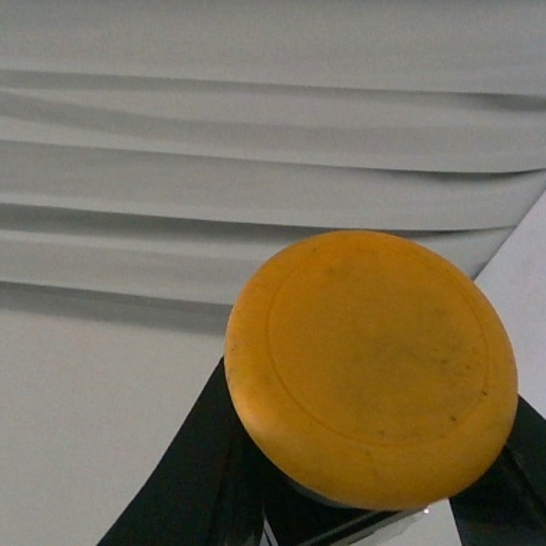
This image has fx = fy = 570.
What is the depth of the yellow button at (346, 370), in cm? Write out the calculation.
True size ~ 3.5 cm
Edges: (226, 370), (515, 370)
Size in pixels = 515 - 226 = 289 px
Depth = focal length * true size / size in pixels = 570 * 3.5 / 289 = 6.9 cm
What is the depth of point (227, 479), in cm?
6.5
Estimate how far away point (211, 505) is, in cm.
6.1
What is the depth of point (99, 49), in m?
0.41
